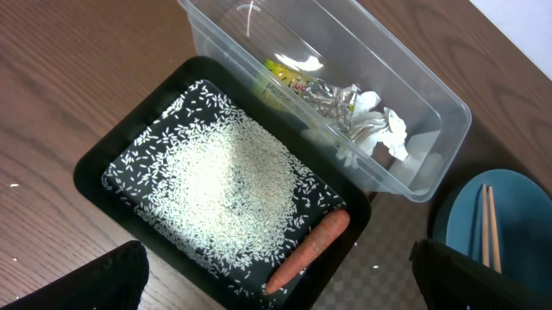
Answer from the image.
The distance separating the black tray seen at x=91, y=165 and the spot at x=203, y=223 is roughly 12.7 cm.
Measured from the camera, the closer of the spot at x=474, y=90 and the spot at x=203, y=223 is the spot at x=203, y=223.
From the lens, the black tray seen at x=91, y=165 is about 27.8 cm away.
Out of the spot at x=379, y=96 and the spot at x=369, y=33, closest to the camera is the spot at x=369, y=33.
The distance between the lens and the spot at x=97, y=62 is 31.1 cm.
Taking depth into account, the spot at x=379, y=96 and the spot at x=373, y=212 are 15.5 cm apart.
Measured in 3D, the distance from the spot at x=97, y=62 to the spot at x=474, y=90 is 53.7 cm.
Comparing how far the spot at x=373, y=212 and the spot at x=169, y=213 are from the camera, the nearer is the spot at x=169, y=213.
